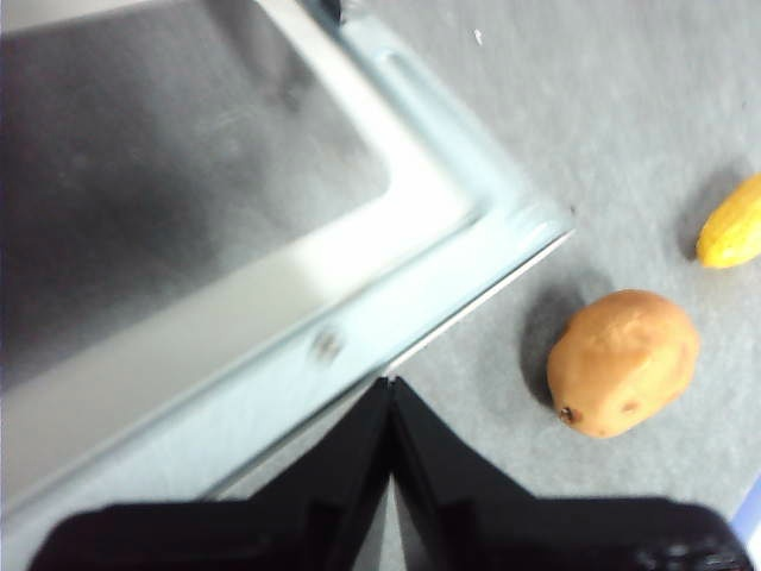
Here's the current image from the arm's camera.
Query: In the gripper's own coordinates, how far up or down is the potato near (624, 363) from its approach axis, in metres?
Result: Down by 0.054 metres
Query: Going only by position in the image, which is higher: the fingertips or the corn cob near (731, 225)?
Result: The corn cob near (731, 225)
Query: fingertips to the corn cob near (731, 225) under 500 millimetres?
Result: Yes
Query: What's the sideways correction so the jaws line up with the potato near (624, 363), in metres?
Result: Right by 0.111 metres
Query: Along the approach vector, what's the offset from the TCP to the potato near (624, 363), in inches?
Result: 4.9 inches
